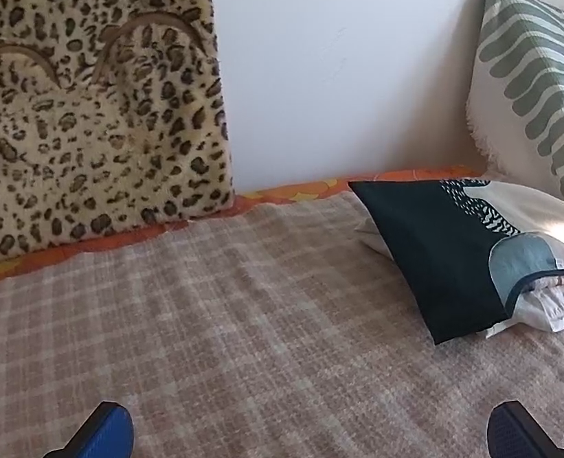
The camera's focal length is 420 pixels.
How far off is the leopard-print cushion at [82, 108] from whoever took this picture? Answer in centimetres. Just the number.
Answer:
45.8
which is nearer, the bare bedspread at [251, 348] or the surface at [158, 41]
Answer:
bare bedspread at [251, 348]
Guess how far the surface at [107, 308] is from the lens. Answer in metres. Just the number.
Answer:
0.363
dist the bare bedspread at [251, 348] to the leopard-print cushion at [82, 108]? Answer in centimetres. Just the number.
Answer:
35.0
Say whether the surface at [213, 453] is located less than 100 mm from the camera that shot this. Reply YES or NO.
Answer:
NO
